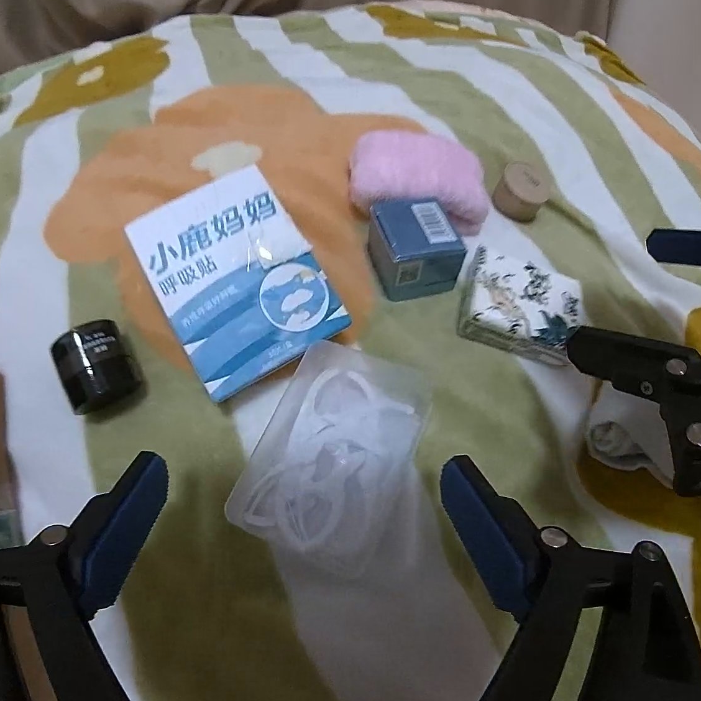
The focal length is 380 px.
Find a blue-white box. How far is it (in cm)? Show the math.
Location: (244, 293)
Edge pixels: (167, 317), (303, 238)
Size in pixels = √((303 − 167)² + (317 − 238)²) = 157 px
Real size ≈ 6.4 cm
Distance = focal length × real size ÷ size in pixels = 380 × 6.4 ÷ 157 = 15.5 cm
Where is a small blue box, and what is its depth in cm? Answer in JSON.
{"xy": [417, 251], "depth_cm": 16.0}
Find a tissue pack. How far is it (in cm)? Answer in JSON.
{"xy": [521, 307], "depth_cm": 15.4}
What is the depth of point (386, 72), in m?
0.299
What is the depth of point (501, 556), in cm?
6.7
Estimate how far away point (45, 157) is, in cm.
26.1
